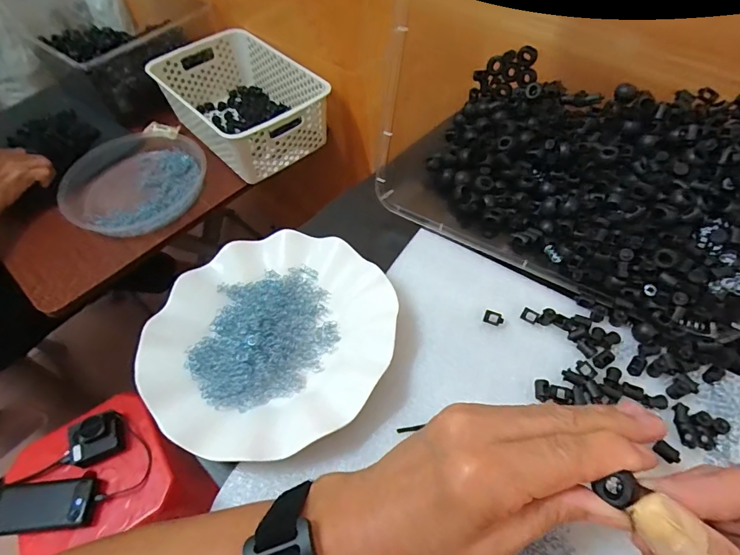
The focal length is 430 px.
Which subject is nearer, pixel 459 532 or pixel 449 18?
pixel 459 532

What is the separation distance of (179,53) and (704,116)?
0.838 m

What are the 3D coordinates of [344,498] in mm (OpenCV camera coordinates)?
(-13, 111, 216)

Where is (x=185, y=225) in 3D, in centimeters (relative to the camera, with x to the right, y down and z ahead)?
(-30.6, -8.6, 71.0)

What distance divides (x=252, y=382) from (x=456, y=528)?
0.176 m

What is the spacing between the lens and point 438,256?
37.2 cm

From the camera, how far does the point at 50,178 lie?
2.355 feet

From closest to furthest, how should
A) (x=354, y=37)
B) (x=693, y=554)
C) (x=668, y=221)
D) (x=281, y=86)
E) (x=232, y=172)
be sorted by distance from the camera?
(x=693, y=554) < (x=668, y=221) < (x=354, y=37) < (x=232, y=172) < (x=281, y=86)

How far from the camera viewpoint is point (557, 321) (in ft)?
1.055

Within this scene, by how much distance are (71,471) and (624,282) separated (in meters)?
0.869

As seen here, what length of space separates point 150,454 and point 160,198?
44.7 cm

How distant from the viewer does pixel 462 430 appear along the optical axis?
188mm

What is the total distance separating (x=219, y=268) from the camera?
1.181ft

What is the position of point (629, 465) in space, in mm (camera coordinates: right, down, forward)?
(109, 79, 181)

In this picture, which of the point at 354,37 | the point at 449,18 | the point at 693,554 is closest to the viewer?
the point at 693,554

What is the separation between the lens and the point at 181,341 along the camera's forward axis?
12.76 inches

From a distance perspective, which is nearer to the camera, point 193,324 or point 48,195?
point 193,324

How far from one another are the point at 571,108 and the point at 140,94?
825 mm

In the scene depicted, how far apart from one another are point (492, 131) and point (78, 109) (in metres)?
0.876

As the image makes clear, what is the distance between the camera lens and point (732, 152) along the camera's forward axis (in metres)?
0.317

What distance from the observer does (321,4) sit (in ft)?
2.173

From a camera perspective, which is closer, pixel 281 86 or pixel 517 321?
pixel 517 321

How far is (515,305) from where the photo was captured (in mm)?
340
